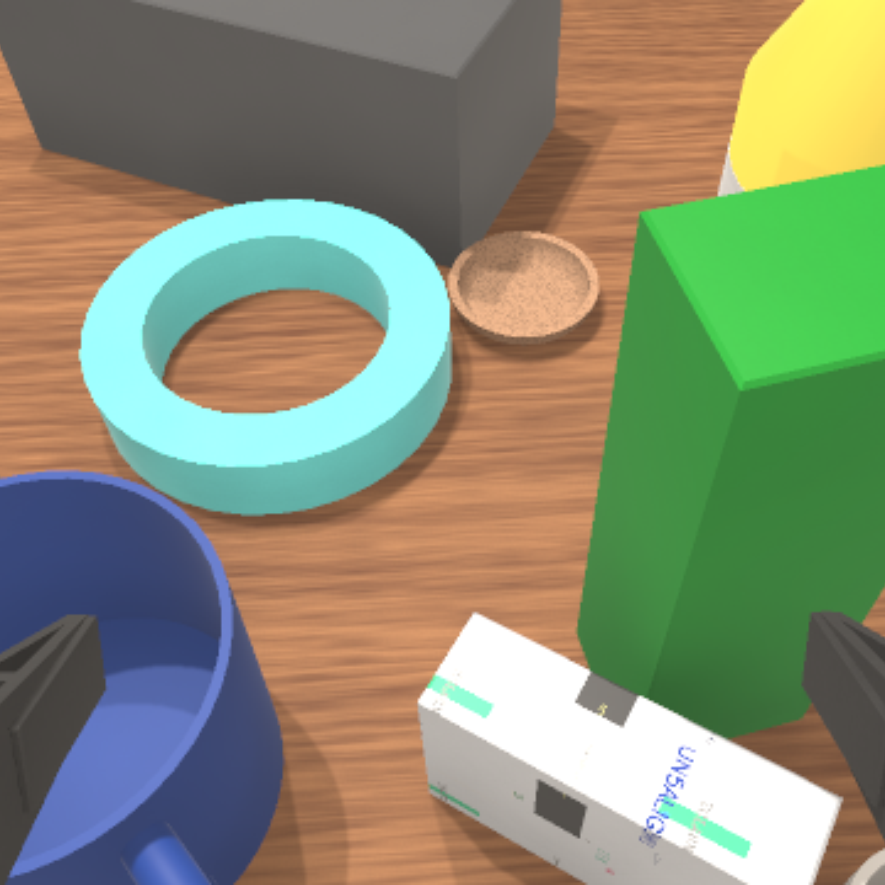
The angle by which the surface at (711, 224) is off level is 0 deg.
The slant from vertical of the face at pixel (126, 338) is 90 deg.
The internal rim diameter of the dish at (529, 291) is 0.044 m.
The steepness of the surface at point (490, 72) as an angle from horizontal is 90 deg.
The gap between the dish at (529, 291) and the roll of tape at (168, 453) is 0.004 m.
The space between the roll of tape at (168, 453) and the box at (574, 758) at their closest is 0.077 m.
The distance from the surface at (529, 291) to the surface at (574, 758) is 0.190 m.
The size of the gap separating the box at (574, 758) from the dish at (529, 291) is 0.123 m.
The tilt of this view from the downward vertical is 37 deg.
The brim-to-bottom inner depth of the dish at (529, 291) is 0.007 m.
